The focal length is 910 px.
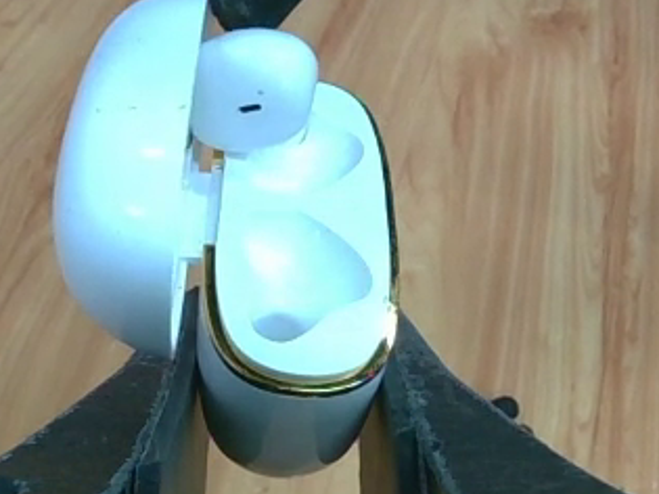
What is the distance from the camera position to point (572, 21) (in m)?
0.61

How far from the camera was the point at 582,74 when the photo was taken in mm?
585

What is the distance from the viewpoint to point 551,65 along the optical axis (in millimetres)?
586

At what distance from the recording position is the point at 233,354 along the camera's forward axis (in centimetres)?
9.7

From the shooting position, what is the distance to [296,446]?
0.10 meters

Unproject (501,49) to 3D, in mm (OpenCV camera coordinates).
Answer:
(111, -129, 589)

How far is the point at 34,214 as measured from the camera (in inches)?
18.16

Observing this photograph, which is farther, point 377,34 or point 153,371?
point 377,34

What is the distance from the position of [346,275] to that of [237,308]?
0.01m

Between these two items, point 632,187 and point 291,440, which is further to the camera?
point 632,187

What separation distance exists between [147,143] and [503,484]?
0.05 meters

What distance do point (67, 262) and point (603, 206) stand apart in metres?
0.47

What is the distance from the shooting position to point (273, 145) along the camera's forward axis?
4.41 inches

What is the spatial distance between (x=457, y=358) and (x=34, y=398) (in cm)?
20.0

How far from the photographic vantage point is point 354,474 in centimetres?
40.7

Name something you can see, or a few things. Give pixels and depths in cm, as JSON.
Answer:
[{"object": "open white charging case", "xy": [300, 294], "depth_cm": 10.3}]

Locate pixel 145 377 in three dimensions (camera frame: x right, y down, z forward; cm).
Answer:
(-2.1, 1.5, 10.4)

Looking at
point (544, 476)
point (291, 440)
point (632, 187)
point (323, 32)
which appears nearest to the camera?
point (544, 476)
